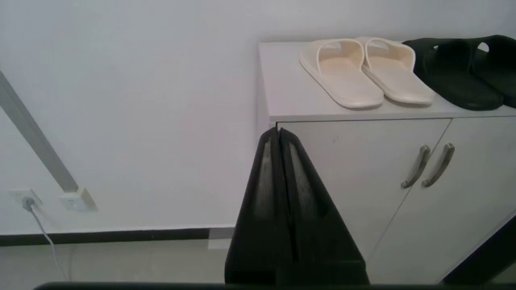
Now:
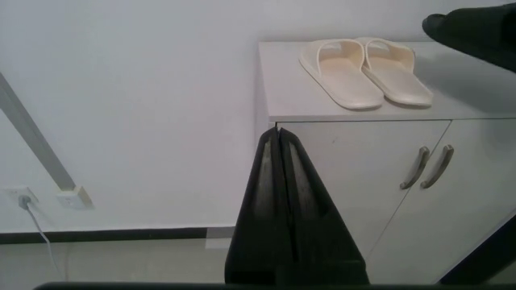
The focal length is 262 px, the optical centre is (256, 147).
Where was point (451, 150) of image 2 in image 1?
[451, 148]
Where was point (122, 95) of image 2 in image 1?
[124, 97]
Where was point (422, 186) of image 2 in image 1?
[424, 185]
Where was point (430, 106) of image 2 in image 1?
[430, 105]
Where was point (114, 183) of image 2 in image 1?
[117, 184]
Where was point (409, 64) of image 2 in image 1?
[409, 62]
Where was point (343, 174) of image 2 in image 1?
[344, 173]
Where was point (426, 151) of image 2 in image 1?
[427, 150]
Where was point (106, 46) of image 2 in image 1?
[107, 48]
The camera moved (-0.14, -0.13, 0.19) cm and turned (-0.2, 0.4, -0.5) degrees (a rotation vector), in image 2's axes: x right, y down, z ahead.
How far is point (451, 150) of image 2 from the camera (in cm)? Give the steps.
Same point in image 1: (451, 148)
Lens distortion: small
Without the rotation = (451, 148) rotated by (0.2, -0.4, 0.5) degrees = (448, 149)
Parallax in x = 448 − 451 = -3 px, too small to triangulate
Depth ≈ 36.5 cm
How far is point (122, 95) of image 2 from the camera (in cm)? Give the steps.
Same point in image 1: (124, 97)
Lens distortion: small
Without the rotation = (124, 97) rotated by (0.2, -0.4, 0.5) degrees = (122, 95)
Parallax in x = 122 − 122 = 0 px, too small to triangulate
Depth ≈ 56.4 cm
